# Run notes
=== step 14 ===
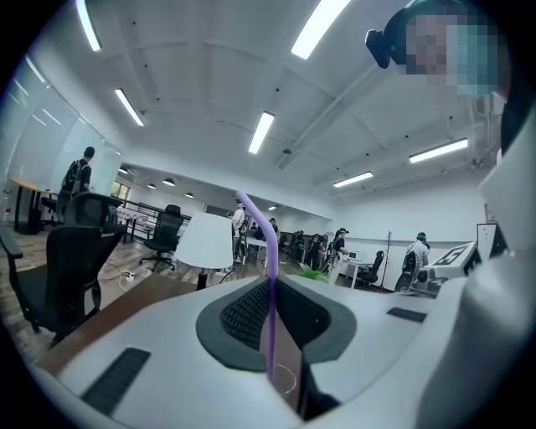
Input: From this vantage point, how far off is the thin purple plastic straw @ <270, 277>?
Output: 0.3 feet
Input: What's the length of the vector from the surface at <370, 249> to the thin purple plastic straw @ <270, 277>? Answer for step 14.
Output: 15.4 feet
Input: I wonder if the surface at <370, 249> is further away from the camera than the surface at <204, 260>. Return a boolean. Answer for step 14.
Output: true
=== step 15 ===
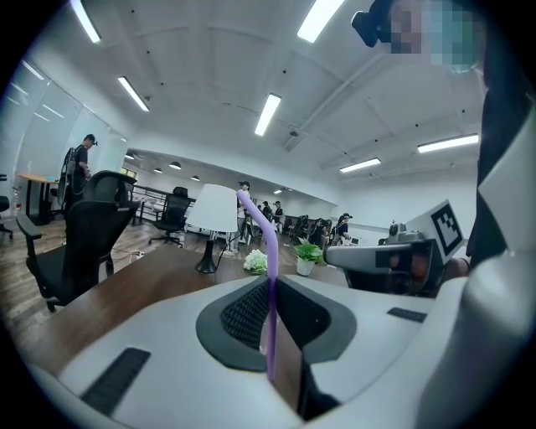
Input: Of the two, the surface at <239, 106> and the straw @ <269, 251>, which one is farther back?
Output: the surface at <239, 106>
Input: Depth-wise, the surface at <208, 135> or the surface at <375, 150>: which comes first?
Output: the surface at <375, 150>
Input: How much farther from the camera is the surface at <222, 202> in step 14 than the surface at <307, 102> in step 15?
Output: 9.3 feet
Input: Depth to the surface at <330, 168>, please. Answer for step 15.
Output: 14.8 feet
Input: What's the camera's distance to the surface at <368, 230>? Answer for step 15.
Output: 11.7 feet
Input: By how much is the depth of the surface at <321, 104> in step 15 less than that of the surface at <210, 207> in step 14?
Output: 9.3 feet
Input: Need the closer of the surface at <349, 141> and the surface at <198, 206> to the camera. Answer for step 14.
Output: the surface at <349, 141>
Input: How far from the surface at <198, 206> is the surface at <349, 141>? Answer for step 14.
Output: 18.5 feet
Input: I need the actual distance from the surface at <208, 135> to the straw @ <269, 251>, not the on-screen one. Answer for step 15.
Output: 14.5 feet
